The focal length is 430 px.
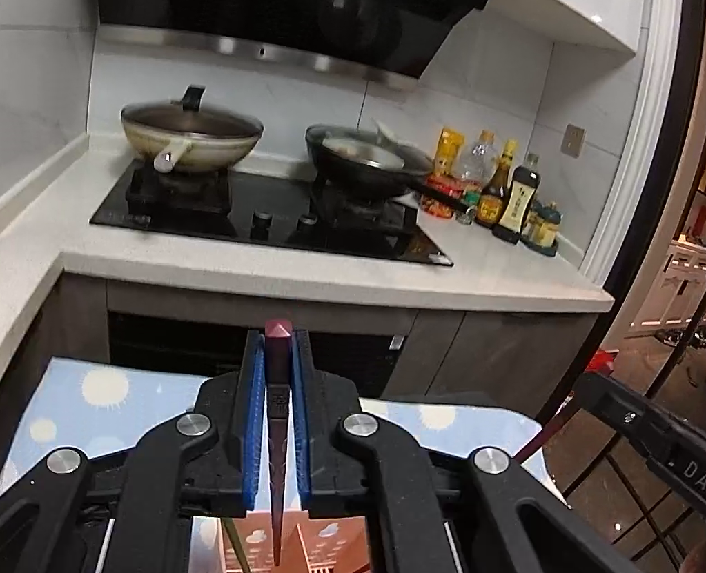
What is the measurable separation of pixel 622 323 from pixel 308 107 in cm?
224.7

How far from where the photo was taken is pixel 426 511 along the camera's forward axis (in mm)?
65

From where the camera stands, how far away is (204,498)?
0.068m

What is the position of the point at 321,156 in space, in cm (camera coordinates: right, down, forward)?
(-6.7, -29.1, 91.9)

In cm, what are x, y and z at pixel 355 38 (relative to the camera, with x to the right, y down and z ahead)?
(2.8, -62.9, 96.0)

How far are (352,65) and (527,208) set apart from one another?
641mm

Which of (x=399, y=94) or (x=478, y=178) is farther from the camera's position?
(x=478, y=178)

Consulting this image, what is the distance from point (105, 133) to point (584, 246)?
4.750 feet

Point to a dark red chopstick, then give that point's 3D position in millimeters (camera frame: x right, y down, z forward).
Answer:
(277, 426), at (-21, 43, 122)

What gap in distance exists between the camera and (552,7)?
825mm

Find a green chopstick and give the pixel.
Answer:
[239, 554]

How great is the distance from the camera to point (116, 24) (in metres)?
0.793

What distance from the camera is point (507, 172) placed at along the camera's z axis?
1192mm

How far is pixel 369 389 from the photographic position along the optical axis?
3.107ft

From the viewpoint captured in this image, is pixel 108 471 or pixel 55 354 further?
pixel 55 354

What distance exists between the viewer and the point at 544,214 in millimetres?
1193

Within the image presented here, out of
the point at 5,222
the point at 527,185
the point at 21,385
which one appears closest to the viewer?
the point at 21,385

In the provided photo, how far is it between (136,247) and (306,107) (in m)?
0.692

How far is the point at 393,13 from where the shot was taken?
899 mm
